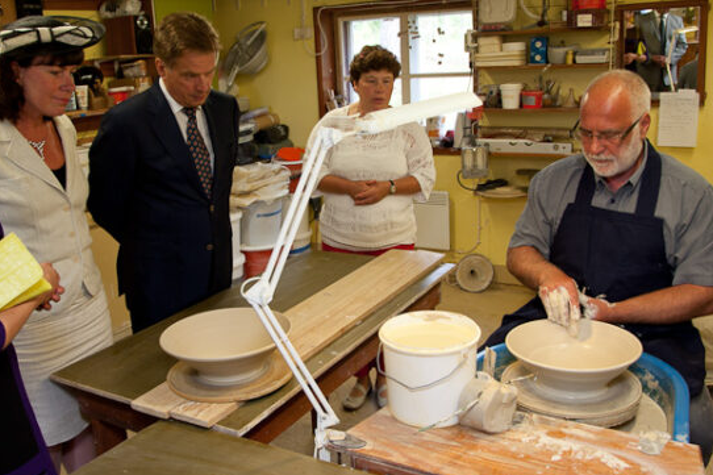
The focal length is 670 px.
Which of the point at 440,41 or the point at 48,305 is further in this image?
the point at 440,41

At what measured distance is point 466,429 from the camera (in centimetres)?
150

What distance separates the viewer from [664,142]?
4768mm

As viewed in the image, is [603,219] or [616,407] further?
[603,219]

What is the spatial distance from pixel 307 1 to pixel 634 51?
278 cm

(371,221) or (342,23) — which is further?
(342,23)

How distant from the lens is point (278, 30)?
615cm

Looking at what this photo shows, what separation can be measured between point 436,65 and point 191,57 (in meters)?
3.73

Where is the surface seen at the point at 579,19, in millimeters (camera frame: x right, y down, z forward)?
(1523, -1494, 4640)

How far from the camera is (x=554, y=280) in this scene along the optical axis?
207 centimetres

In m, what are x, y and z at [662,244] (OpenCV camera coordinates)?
(0.93, 0.02, 2.07)

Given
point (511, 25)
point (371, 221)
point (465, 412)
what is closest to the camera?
point (465, 412)

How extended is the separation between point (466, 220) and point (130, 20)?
3.20 meters

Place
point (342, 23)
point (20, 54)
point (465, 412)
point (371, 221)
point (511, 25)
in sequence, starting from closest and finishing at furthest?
point (465, 412) < point (20, 54) < point (371, 221) < point (511, 25) < point (342, 23)

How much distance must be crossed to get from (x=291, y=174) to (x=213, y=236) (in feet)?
7.97

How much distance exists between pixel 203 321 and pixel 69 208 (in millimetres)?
588

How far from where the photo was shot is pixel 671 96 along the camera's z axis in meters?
4.64

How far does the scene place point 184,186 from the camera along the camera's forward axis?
2.43 metres

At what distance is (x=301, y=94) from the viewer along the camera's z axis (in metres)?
6.18

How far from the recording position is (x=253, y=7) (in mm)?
6240

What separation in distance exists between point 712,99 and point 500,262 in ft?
6.32

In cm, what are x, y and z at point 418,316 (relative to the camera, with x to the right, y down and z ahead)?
(16, 20, 169)

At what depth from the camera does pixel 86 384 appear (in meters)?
1.78
